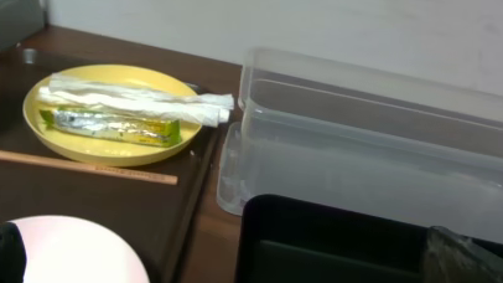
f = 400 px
If I flick the plate at (100, 152) sideways toward whichever left-or-right border of the image is farthest, does it go right or left? Answer in JSON. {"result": "right"}
In standard image coordinates, is the x value of the yellow-green wrapper at (100, 125) greater than half the image width? Answer in JSON. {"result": "no"}
